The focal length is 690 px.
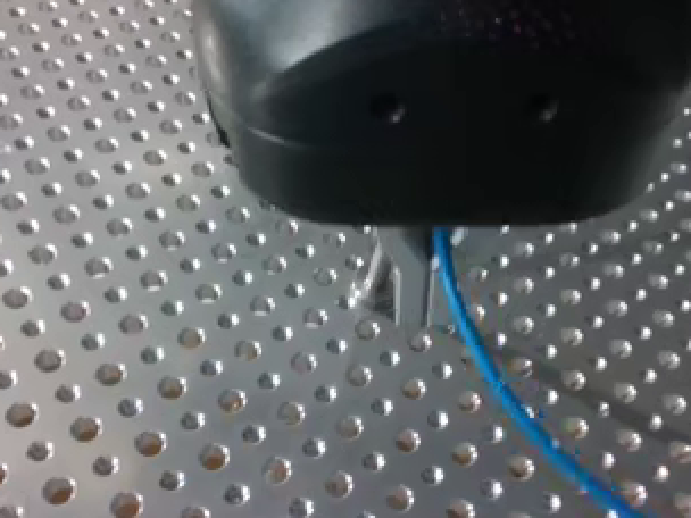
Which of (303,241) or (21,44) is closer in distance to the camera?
(303,241)

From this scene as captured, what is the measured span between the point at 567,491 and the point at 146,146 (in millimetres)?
213

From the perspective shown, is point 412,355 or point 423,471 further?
point 412,355

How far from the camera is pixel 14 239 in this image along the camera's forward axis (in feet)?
0.84

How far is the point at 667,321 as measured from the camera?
28.0cm

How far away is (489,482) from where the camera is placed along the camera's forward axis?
0.23 metres

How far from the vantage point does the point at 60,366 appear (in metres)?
0.23

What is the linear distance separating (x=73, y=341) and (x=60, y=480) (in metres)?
0.05

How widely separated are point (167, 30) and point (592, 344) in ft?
0.81

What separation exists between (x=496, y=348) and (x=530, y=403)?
0.080ft

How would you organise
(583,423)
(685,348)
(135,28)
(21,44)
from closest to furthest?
(583,423), (685,348), (21,44), (135,28)

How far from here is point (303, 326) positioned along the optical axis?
0.831 feet

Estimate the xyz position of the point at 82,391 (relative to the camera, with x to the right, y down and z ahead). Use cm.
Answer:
(-8.4, 4.3, 22.5)

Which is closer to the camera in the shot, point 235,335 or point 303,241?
point 235,335

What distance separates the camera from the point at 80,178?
283mm

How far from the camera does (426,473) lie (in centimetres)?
22.5

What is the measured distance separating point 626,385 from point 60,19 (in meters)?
0.30

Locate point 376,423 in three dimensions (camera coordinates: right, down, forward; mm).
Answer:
(10, 56, 234)

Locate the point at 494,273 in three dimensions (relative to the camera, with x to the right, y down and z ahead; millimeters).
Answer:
(62, 6, 283)

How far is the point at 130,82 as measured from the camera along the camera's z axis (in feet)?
1.04

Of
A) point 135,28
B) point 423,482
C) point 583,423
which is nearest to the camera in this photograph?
point 423,482

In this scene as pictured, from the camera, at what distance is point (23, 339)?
23.3 cm

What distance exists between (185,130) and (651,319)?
0.21m
